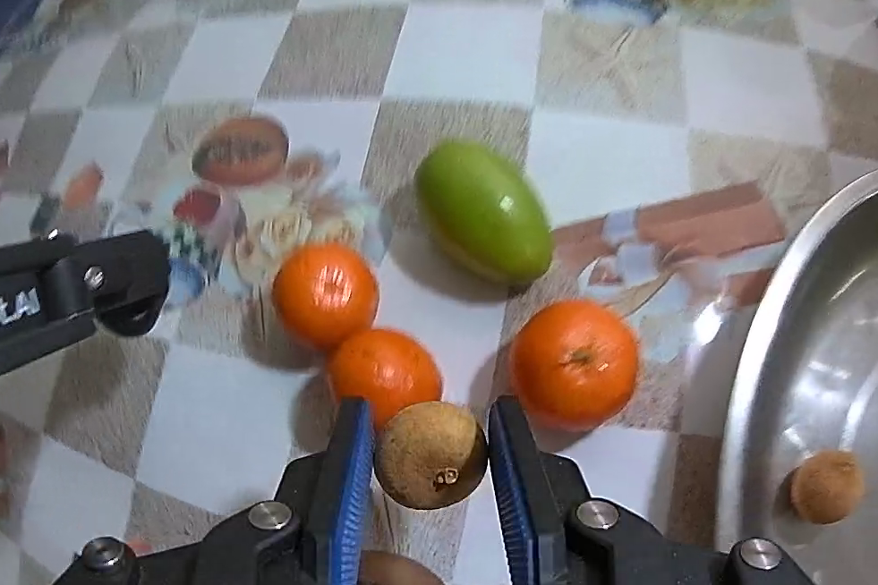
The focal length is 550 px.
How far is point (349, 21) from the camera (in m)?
0.26
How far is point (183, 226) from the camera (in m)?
0.23
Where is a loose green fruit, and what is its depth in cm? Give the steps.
Location: (483, 209)
Endpoints: (434, 147), (535, 281)
Size in the image = √((535 - 434)² + (281 - 147)²) = 168 px
Physical size ≈ 5.6 cm
Distance = focal length × physical size / size in the image = 550 × 5.6 / 168 = 18.3 cm
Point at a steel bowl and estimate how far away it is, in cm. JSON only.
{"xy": [831, 239], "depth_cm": 14.5}
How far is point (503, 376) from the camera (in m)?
0.18
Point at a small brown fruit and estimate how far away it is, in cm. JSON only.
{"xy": [430, 455], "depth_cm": 11.2}
